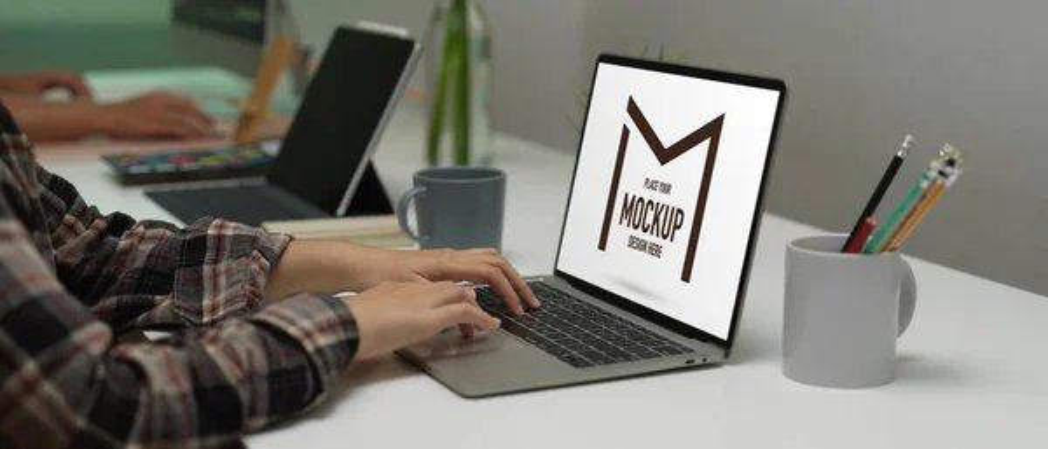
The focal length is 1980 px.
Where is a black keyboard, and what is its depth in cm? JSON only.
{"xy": [579, 331], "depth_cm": 154.0}
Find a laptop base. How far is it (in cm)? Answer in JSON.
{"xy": [531, 362], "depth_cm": 146.0}
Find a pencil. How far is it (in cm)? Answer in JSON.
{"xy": [881, 189], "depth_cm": 143.5}
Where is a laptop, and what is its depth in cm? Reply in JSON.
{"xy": [636, 236], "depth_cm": 159.5}
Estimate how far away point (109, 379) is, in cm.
126.0
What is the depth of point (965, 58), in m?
2.225
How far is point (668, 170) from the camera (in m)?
1.566
